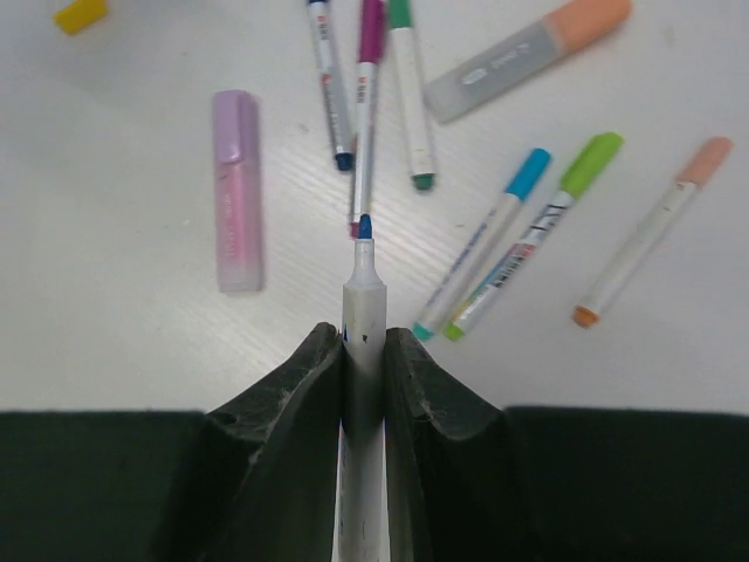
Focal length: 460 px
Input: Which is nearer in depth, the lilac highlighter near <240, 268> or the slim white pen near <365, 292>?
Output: The slim white pen.
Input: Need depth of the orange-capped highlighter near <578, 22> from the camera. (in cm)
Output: Roughly 24.1 cm.
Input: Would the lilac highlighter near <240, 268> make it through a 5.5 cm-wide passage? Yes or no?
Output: Yes.
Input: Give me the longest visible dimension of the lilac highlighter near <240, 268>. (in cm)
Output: Roughly 11.3 cm.
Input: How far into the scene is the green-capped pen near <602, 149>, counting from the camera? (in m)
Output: Roughly 0.243 m.
